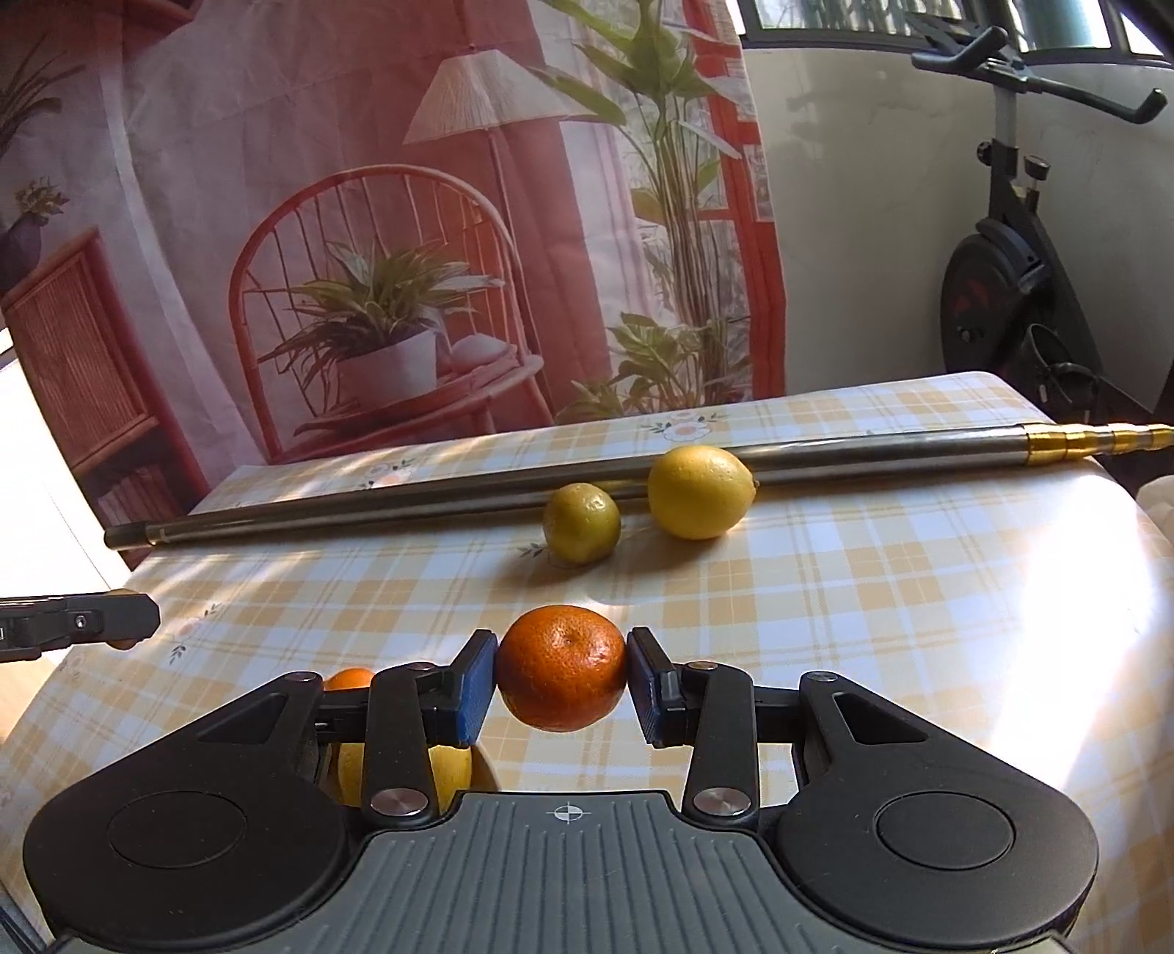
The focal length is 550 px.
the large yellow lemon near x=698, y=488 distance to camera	11.6 inches
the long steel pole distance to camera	11.0 inches
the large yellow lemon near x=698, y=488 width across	2.5 inches
